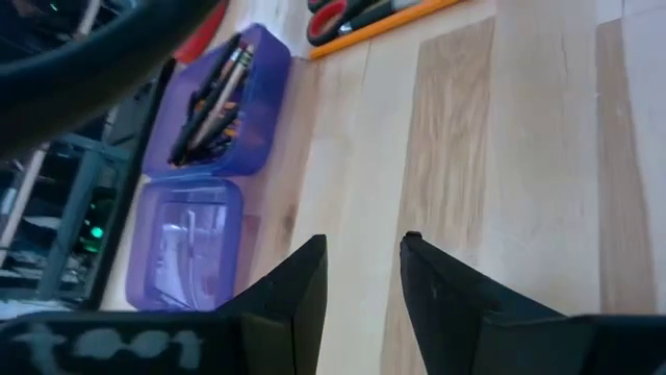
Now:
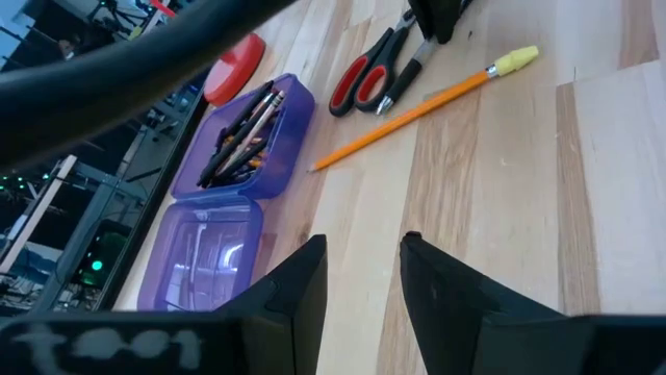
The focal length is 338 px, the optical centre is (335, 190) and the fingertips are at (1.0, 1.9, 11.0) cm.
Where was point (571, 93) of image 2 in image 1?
[619, 35]
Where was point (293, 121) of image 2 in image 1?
[267, 82]
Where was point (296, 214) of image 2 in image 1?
[279, 193]
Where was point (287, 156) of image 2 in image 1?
[264, 125]
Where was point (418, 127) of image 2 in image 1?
[415, 86]
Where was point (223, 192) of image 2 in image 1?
[196, 171]
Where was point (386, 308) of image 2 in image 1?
[388, 305]
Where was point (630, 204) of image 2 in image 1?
out of view
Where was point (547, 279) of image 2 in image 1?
[585, 280]
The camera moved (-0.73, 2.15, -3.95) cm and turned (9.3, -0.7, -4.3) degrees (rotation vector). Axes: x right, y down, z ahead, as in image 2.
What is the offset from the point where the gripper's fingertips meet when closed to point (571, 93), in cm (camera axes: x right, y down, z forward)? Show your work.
In image 1: (619, 35)
Lens distortion: small
Corrected for the turn = (619, 35) rotated by (-9.3, 0.7, 4.3) degrees = (619, 116)
Shift in x = 619 − 571 = 48 px
Pixels from centre = 619 − 335 = 284 px
Depth = (focal length × move right − pixels from centre × move ahead) / shift = (338 × (-0.73) − 284 × (-3.95)) / 48 = (-246.74 − (-1121.8)) / 48 = 875.06 / 48 = 18.2 cm
Right of the camera ≈ 12.9 cm
Down from the camera ≈ -5.3 cm
Offset = (right, down, depth) − fingertips = (12.9, -5.3, 18.2) − (1.0, 1.9, 11.0) = (11.9, -7.2, 7.2) cm
Between the fingers? no
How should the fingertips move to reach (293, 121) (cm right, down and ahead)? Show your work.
In image 1: (267, 82)
Lens distortion: small
Corrected for the turn = (267, 82) rotated by (-9.3, 0.7, 4.3) degrees = (280, 136)
Shift in y = 136 − 121 = 15 px
Pixels from centre = 136 − 190 = -54 px
Depth = (focal length × move down − pixels from centre × move ahead) / shift = (338 × 2.15 − (-54) × (-3.95)) / 15 = (726.7 − 213.3) / 15 = 513.4 / 15 = 34.2 cm
Right of the camera = (x − centre x) × depth / focal length = (293 − 335) × 34.2 / 338 = -4.2 cm
Down from the camera = (y − centre y) × depth / focal length = (121 − 190) × 34.2 / 338 = -7.0 cm
Offset = (right, down, depth) − fingertips = (-4.2, -7.0, 34.2) − (1.0, 1.9, 11.0) = (-5.2, -8.9, 23.2) cm
Between the fingers? no
